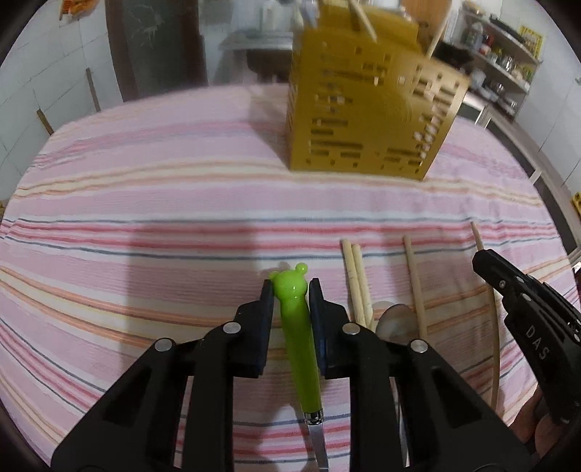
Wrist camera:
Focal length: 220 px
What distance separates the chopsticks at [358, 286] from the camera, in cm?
Around 13.8 cm.
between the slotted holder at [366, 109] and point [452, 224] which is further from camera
Point [452, 224].
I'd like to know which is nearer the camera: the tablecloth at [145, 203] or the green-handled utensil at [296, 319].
The green-handled utensil.
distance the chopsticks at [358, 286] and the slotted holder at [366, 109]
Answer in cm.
Around 13.2 cm.
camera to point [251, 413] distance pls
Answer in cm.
Around 9.3 cm.
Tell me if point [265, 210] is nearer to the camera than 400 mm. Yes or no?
Yes.
